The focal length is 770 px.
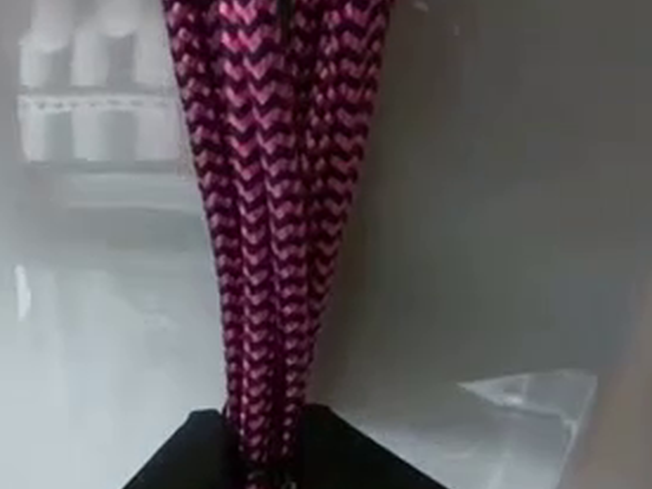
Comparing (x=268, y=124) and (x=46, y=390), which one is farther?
(x=46, y=390)

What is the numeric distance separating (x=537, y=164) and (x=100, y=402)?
8.1 centimetres

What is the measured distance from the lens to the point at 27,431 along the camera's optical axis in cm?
13.6

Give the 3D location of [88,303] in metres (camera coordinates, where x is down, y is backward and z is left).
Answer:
(0.010, -0.122, 0.039)

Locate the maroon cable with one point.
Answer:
[258,159]

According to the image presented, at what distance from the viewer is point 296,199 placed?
0.092 metres

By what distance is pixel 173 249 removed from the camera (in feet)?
0.366

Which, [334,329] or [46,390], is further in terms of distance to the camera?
[46,390]

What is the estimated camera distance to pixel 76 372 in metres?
0.128

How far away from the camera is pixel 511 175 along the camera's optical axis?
9.5 centimetres

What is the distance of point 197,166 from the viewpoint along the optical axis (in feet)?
0.313

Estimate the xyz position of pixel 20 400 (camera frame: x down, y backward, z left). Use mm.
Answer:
(29, -133, 57)

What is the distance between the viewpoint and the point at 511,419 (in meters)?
0.107

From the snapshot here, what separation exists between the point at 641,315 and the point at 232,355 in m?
0.050

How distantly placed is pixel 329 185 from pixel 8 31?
0.054m

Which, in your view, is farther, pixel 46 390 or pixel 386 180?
pixel 46 390

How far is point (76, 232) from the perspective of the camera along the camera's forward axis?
11.7 cm

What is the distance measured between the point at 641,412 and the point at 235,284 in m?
0.054
